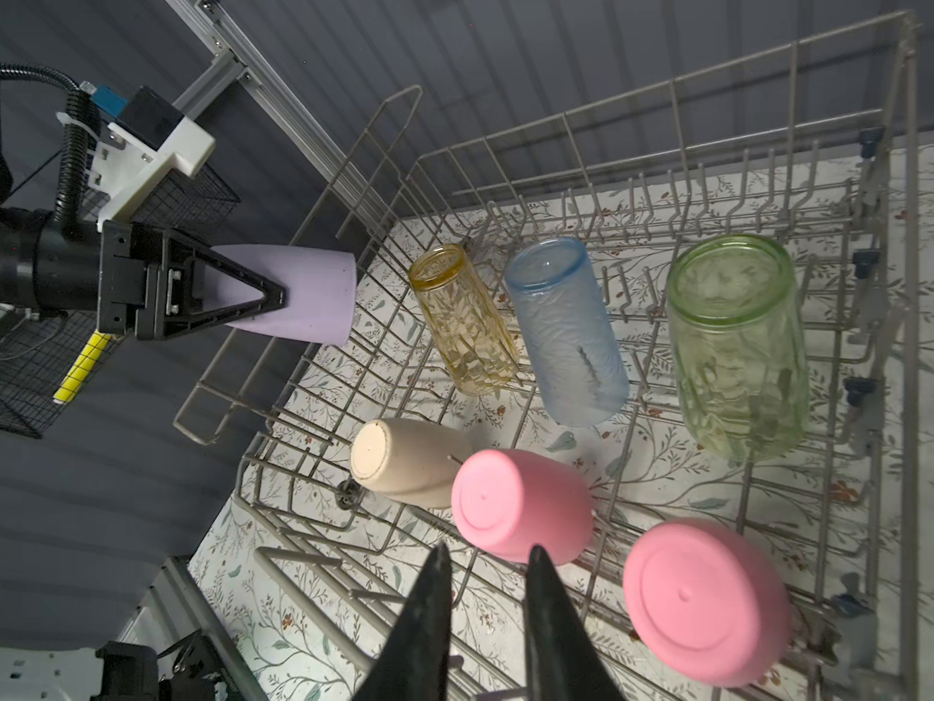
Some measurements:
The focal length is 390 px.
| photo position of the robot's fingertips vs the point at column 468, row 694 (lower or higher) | Higher |
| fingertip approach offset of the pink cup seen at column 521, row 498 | 0.117m |
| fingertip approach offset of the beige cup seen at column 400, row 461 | 0.189m |
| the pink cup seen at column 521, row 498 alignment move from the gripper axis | Right by 0.018m, down by 0.102m |
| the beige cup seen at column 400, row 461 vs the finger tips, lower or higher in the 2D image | Higher |
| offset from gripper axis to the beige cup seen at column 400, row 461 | Left by 0.077m, down by 0.139m |
